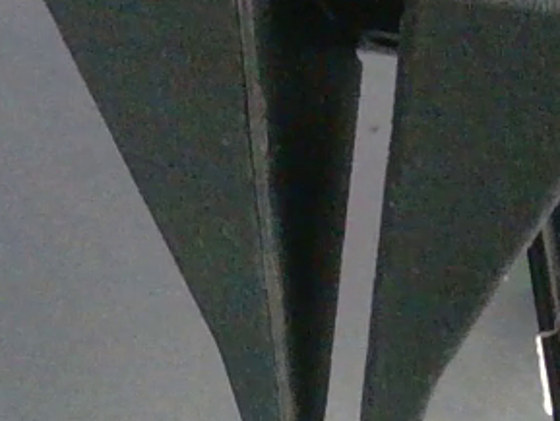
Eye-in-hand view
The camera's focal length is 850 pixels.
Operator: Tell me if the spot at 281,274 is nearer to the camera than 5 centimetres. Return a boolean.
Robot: False
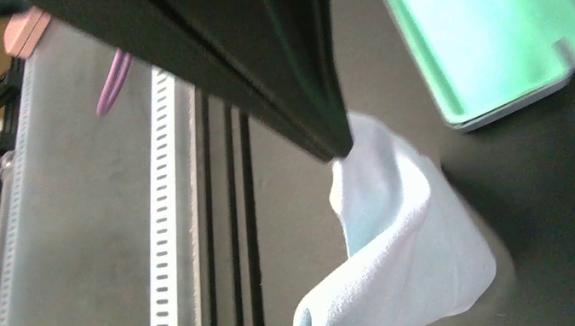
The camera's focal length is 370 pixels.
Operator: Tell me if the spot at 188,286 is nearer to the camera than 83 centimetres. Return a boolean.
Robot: True
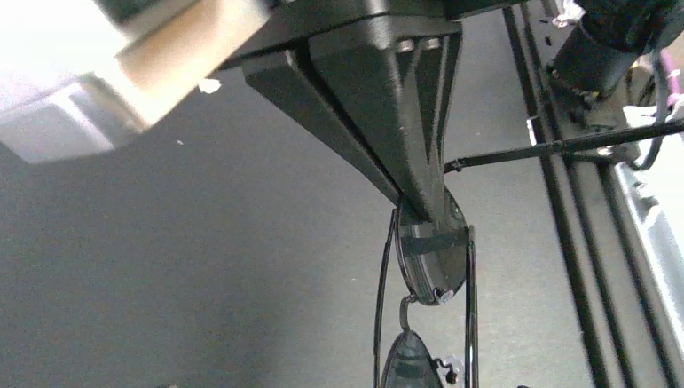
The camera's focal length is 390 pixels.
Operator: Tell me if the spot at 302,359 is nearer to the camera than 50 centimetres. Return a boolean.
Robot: True
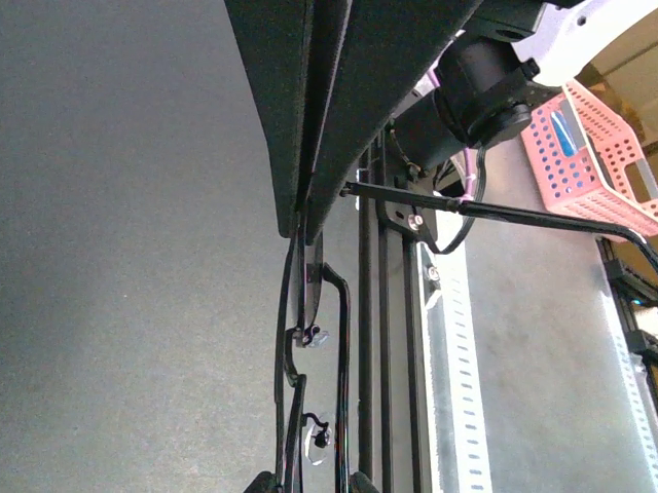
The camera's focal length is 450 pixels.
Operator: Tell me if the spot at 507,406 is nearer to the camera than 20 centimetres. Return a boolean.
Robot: False
